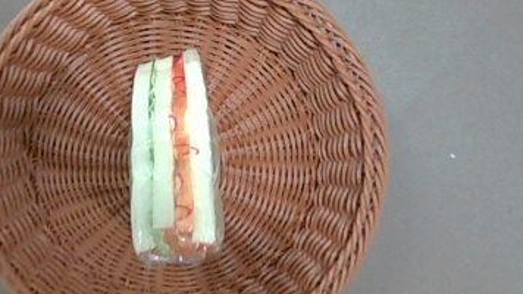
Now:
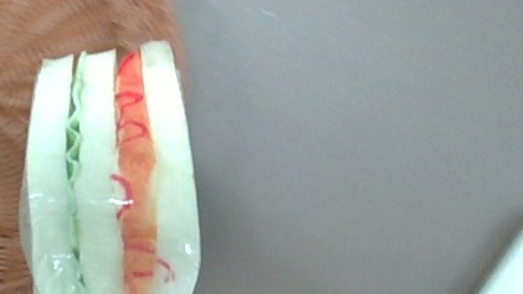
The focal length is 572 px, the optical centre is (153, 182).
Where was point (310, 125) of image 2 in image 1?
[460, 261]
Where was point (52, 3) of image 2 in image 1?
[260, 103]
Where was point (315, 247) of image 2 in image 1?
out of view
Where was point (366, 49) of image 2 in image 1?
out of view
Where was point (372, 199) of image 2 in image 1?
out of view
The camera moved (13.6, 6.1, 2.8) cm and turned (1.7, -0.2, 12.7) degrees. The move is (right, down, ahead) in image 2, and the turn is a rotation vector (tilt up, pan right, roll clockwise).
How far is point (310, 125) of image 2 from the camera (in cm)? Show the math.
Same point in image 1: (460, 261)
Lens distortion: small
Without the rotation = (460, 261) rotated by (-1.7, 0.2, -12.7) degrees = (475, 208)
Shift in x = 475 - 310 = 165 px
Pixels from centre = 475 - 153 = 322 px
Depth = (focal length * move right - pixels from centre * move ahead) / shift = (572 * 13.6 - 322 * 2.8) / 165 = (7779.2 - 901.6) / 165 = 6877.6 / 165 = 41.7 cm
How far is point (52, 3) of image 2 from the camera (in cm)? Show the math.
Same point in image 1: (260, 103)
Lens distortion: small
Without the rotation = (260, 103) rotated by (-1.7, 0.2, -12.7) degrees = (244, 98)
Shift in x = 244 - 52 = 192 px
Pixels from centre = 244 - 153 = 91 px
Depth = (focal length * move right - pixels from centre * move ahead) / shift = (572 * 13.6 - 91 * 2.8) / 192 = (7779.2 - 254.8) / 192 = 7524.4 / 192 = 39.2 cm
